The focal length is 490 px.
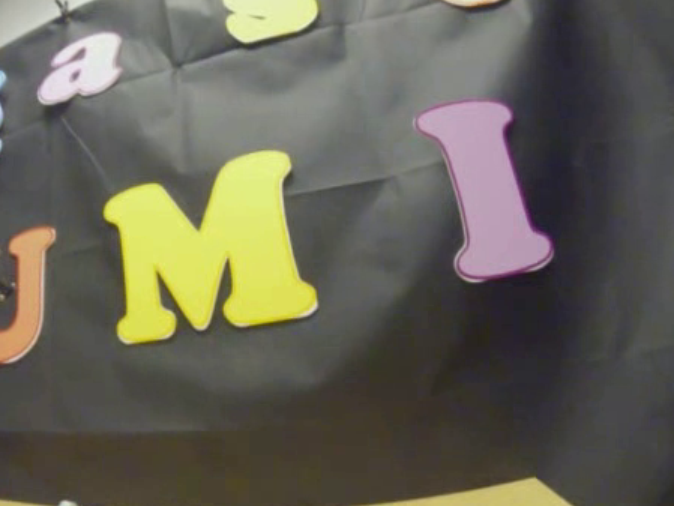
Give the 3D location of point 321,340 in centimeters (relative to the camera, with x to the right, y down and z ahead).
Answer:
(-2.0, 14.6, 70.4)

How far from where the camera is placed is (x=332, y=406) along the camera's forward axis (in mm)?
678

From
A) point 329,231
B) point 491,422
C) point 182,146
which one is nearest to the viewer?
point 491,422

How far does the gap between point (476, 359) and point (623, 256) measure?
30.9 cm

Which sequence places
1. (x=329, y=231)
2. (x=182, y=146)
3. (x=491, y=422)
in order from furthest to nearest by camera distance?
1. (x=182, y=146)
2. (x=329, y=231)
3. (x=491, y=422)

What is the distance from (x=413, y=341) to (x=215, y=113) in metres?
0.614

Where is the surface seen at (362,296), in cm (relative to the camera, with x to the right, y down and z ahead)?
(3.9, 7.2, 71.1)

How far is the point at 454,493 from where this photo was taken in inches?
25.32

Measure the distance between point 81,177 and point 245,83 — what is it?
413mm

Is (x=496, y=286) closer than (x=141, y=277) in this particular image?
Yes

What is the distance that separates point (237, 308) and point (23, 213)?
609mm

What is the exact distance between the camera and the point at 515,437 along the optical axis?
0.643 metres

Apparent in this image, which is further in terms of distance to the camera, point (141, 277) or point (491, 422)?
point (141, 277)

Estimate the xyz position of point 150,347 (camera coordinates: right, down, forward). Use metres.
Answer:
(-0.311, 0.179, 0.749)

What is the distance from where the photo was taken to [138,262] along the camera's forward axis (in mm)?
803

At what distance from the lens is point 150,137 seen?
0.903 metres

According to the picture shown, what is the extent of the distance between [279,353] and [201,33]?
32.65 inches

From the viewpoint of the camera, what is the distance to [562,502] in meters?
0.526

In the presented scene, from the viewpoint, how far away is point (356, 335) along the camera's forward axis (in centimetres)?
69.4

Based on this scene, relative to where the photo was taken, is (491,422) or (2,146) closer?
(491,422)

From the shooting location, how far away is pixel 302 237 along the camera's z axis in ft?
2.503

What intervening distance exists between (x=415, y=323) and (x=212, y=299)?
32.6 cm

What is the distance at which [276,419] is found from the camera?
683 millimetres
